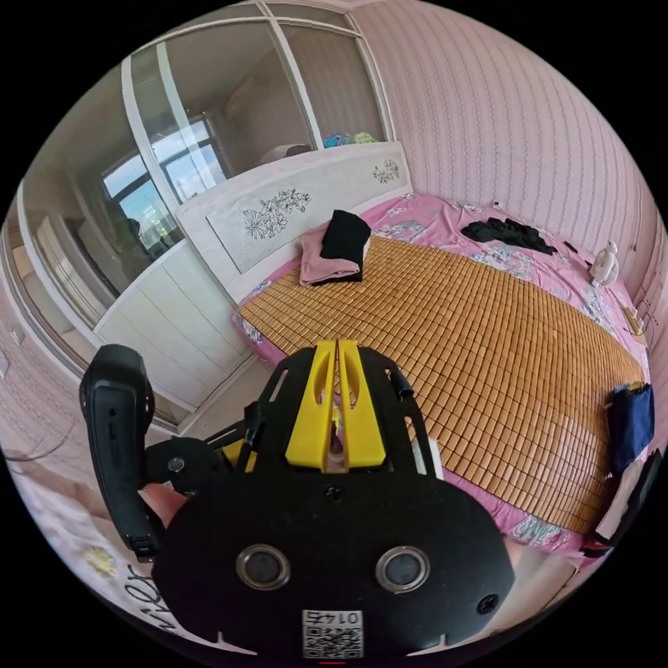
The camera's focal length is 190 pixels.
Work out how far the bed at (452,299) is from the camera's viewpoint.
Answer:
Approx. 0.708 meters.
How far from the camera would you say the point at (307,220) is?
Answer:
Approx. 1.122 meters.
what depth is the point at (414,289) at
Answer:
Approx. 0.788 meters.
